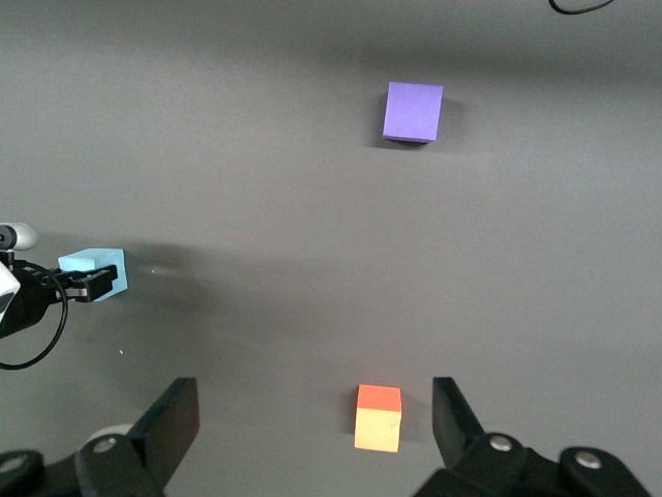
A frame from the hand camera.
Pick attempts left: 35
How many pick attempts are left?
35 pick attempts
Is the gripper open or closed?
It is open.
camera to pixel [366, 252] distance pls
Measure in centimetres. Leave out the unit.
55.2
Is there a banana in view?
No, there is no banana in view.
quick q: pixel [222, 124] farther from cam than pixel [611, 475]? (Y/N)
Y
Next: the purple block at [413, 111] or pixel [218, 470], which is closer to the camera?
purple block at [413, 111]
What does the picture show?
Several colored blocks are spread over a plain gray surface, with dark gripper fingers at the bottom and part of another robotic device at the left.
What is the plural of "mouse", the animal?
The plural of "mouse" is "mice".
